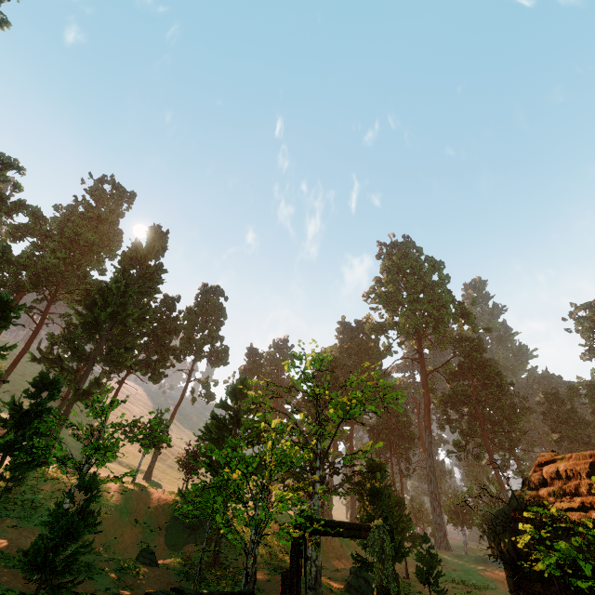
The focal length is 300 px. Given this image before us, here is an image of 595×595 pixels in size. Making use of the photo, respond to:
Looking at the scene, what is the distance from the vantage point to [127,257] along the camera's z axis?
41.2 metres

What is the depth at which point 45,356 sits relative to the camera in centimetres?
3078

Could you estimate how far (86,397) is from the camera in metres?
31.8

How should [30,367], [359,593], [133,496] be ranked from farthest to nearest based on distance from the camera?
[30,367] > [133,496] > [359,593]

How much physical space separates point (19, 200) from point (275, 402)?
5091 cm

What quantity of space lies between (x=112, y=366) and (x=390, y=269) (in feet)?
166

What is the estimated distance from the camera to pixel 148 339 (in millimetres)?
42344

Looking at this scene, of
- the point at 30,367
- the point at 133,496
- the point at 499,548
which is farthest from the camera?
the point at 30,367

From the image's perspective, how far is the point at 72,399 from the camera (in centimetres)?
3066

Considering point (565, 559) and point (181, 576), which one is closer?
point (565, 559)

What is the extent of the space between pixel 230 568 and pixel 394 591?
60.1 ft

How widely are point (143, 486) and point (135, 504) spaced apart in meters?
4.95

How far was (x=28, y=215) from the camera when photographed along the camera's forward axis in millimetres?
37469

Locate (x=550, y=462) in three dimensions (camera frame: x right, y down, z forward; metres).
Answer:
(9.98, 6.50, 11.72)

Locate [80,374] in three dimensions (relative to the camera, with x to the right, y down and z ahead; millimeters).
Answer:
(-26679, 9426, 36562)

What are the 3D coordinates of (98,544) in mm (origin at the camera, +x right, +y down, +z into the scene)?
(-13951, 17268, 20812)

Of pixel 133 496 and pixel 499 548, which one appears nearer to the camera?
pixel 499 548

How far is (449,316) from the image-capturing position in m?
45.0

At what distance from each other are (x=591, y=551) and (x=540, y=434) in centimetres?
7218

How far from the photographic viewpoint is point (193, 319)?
162ft

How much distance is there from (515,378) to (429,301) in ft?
154

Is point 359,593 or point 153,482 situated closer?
point 359,593

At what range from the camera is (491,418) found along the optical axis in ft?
139
